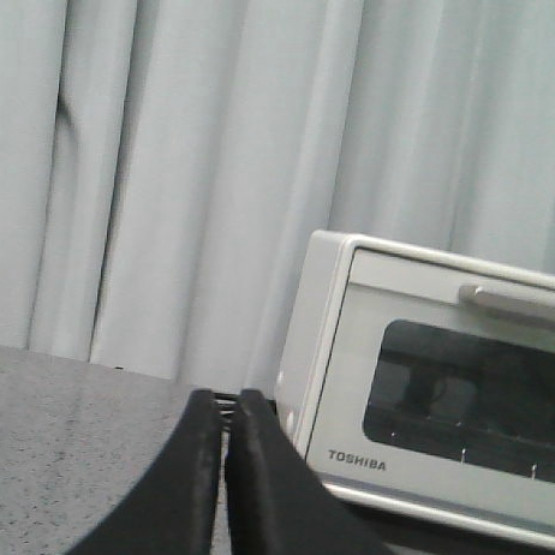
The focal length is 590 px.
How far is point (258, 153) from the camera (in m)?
0.69
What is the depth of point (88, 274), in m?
0.68
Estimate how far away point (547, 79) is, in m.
0.68
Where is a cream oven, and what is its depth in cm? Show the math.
Location: (505, 427)
Edges: (433, 520), (492, 263)
Span in the image = √((492 − 433)² + (520 − 263)²) = 264 px
Physical span ≈ 17.5 cm
Depth = focal length × physical span ÷ span in the image = 590 × 17.5 ÷ 264 = 39.1 cm
